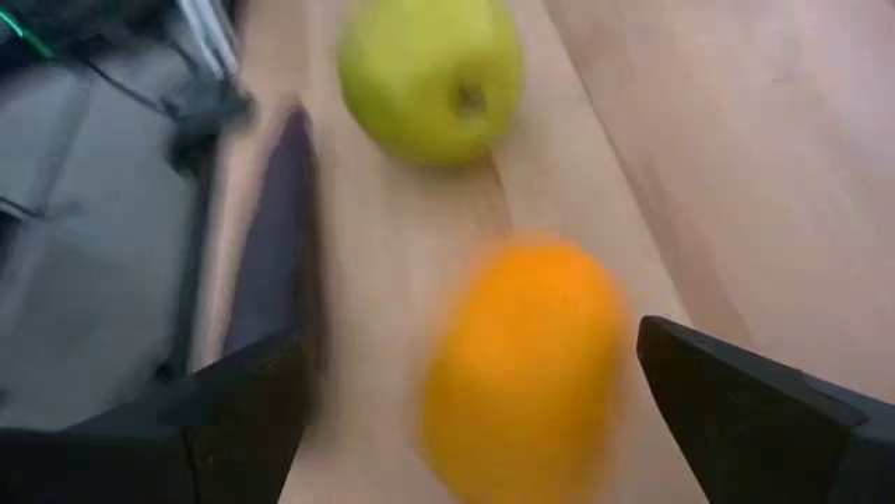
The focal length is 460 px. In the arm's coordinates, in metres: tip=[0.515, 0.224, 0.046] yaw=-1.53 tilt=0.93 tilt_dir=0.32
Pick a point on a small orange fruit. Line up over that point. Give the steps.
Small orange fruit: pixel (525, 366)
Where the gripper would land: (486, 334)
Gap right in the picture ~ 0.008 m
Gap up in the picture ~ -0.008 m
Picture right, in the arm's axes = (cos(yaw), sin(yaw)) = (cos(-1.53), sin(-1.53)) = (0.041, -0.999)
Picture up, in the arm's axes = (-sin(yaw), cos(yaw)) = (0.999, 0.041)
Move = gap right * picture right + gap up * picture up = 0.008 * (0.041, -0.999) + (-0.008) * (0.999, 0.041) = (-0.008, -0.008) m
New position = tip + move = (0.515, 0.224) + (-0.008, -0.008) = (0.507, 0.216) m
Length of the move = sqrt((-0.008)**2 + (-0.008)**2) = 0.011 m
Lined up before moving (within 0.02 m)? 0.011 < 0.02, so yes
